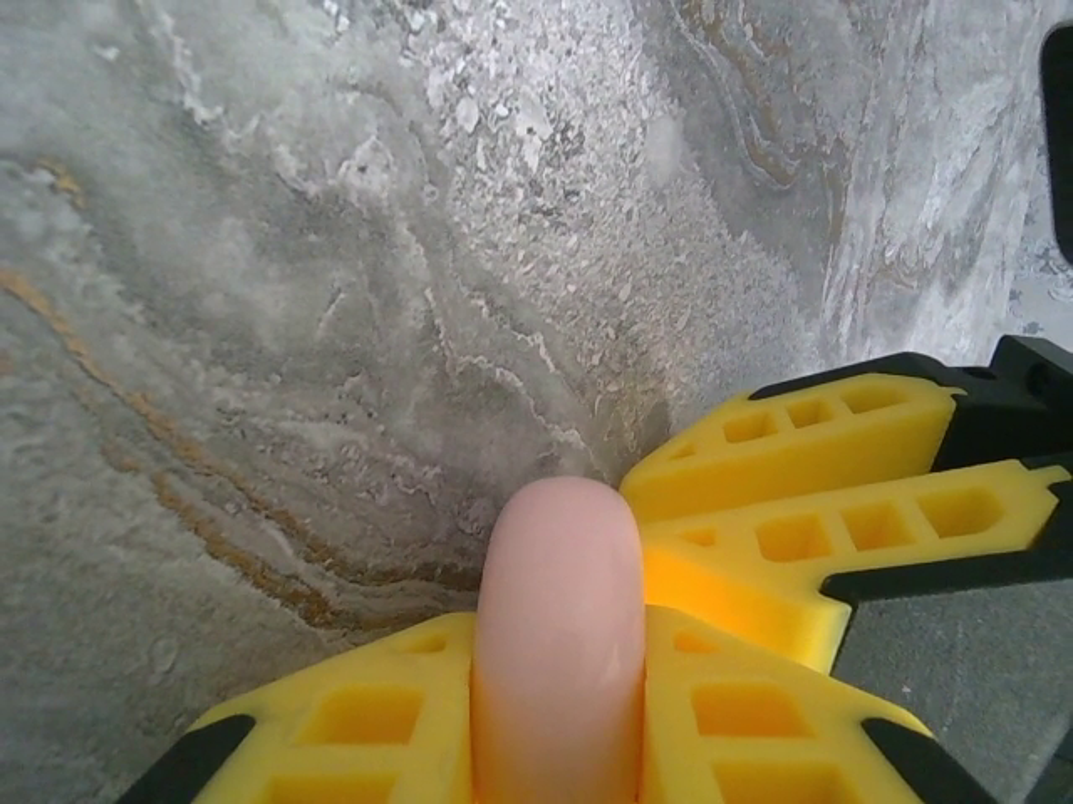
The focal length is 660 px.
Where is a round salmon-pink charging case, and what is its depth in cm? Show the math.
Pixel: (559, 570)
Edges: (476, 639), (644, 639)
Size in pixels = 644 − 476 = 168 px
Real size ≈ 1.8 cm
Distance from the camera = focal length × real size ÷ size in pixels = 660 × 1.8 ÷ 168 = 7.1 cm
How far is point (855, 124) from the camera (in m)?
0.190
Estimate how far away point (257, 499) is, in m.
0.076
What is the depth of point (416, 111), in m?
0.081
